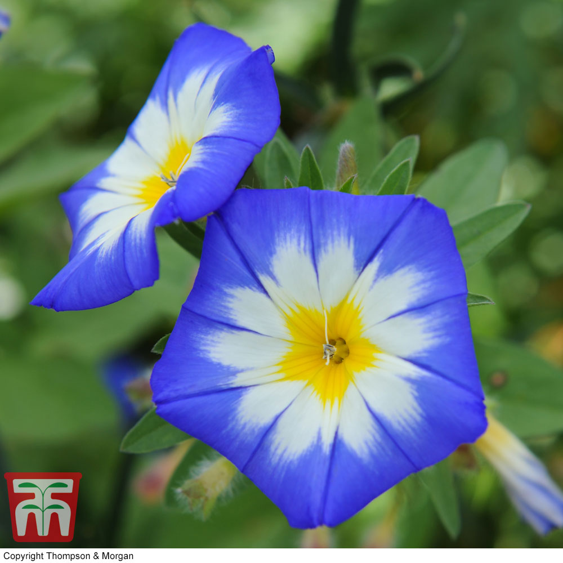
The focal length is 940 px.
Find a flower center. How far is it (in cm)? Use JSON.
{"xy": [165, 174], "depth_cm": 12.7}
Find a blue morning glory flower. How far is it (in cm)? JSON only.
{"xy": [325, 348], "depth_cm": 11.6}
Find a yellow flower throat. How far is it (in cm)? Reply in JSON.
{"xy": [327, 349], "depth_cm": 11.6}
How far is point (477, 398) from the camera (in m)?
0.105
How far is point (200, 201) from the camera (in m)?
0.108
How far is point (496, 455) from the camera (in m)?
0.133
